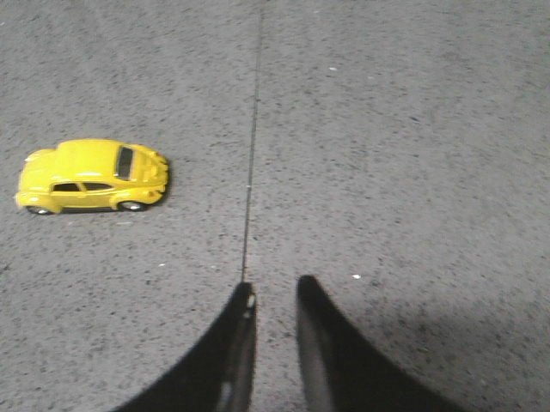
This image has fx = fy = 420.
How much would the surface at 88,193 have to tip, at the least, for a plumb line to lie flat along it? 18 degrees.
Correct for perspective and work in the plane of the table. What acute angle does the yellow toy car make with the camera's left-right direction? 5 degrees.
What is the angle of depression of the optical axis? 62 degrees.
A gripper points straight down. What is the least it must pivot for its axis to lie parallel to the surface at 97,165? 81 degrees.
